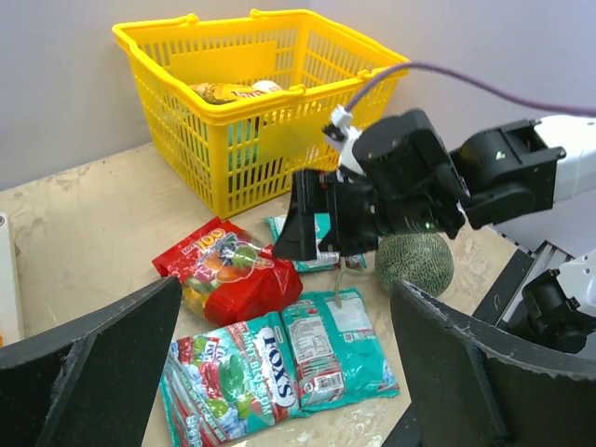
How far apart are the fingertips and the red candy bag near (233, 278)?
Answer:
Roughly 36.9 centimeters
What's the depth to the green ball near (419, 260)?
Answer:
Roughly 51.0 centimeters
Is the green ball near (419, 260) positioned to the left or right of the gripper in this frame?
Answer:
Right
